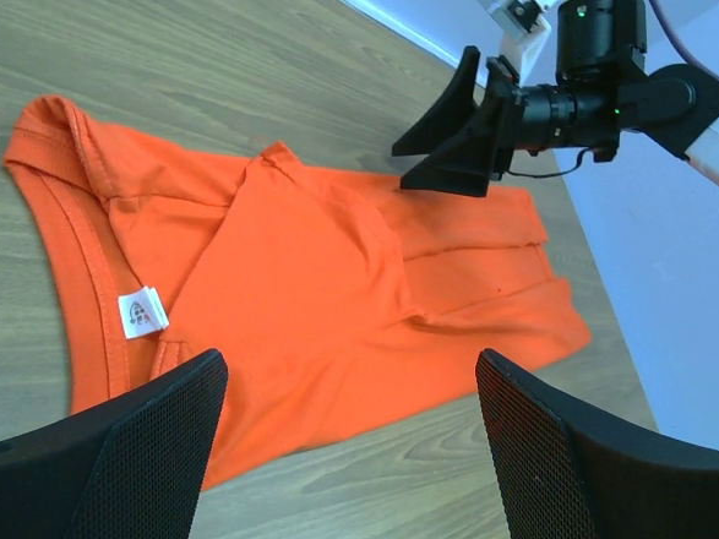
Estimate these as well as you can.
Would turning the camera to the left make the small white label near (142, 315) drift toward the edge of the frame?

No.

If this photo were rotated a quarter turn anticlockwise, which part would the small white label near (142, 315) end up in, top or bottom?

Bottom.

